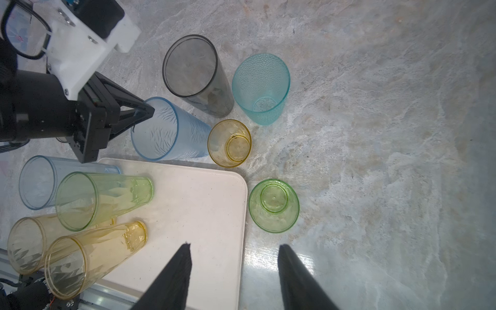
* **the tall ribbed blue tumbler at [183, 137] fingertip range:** 18.6 cm
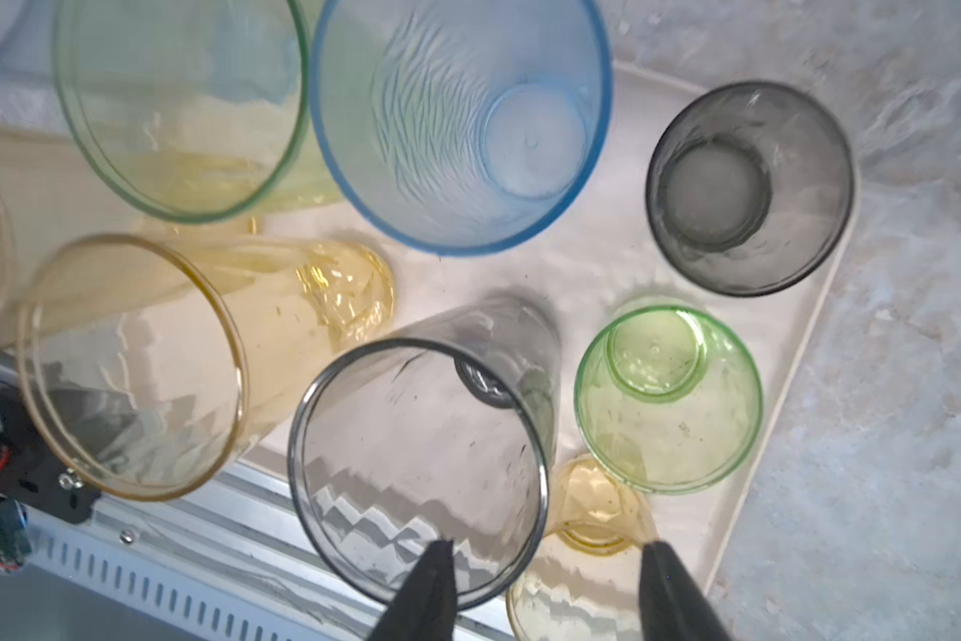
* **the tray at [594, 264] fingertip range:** 19.2 cm
